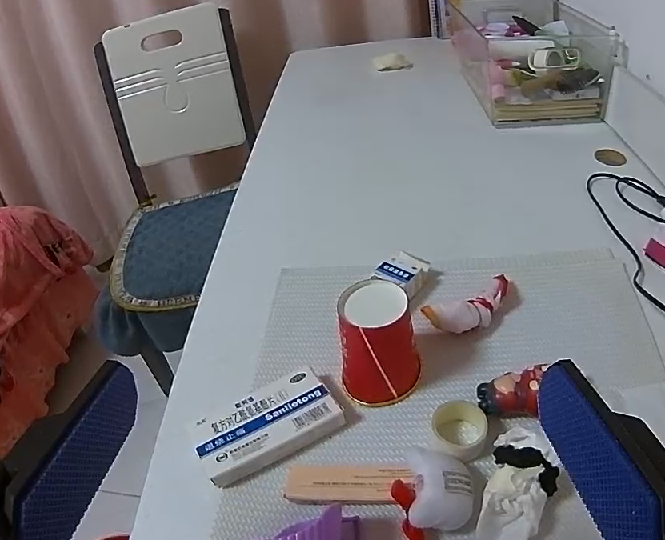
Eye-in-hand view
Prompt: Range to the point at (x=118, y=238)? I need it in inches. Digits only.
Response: 67.7

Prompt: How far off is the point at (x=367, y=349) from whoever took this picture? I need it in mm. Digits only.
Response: 341

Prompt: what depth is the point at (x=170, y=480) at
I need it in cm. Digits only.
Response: 34.2

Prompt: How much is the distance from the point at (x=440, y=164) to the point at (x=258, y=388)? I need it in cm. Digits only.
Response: 40.6

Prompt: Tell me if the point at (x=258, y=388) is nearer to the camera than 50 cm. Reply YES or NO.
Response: YES

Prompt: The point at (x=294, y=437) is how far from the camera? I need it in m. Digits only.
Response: 0.343

